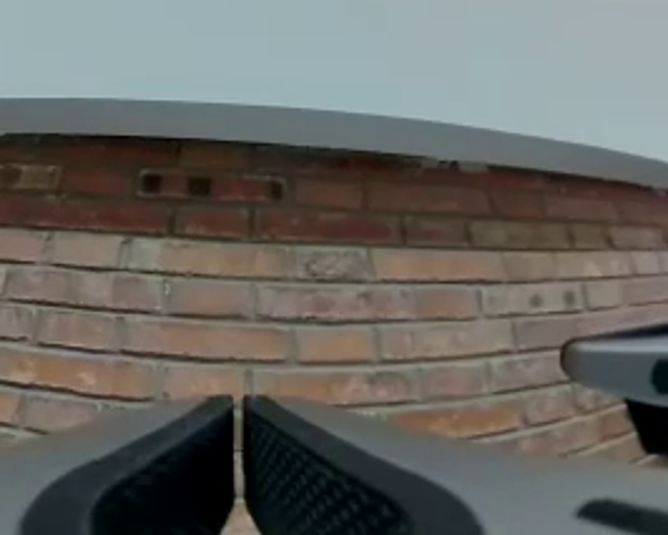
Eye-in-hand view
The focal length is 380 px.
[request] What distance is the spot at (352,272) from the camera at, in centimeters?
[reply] 57.7cm
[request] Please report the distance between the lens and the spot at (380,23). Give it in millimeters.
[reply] 541mm
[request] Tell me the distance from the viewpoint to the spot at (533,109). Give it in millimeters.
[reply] 580mm
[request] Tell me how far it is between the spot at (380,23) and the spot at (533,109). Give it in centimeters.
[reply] 28.4cm
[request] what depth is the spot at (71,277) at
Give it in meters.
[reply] 0.453m
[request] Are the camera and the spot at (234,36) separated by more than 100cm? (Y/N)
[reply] N
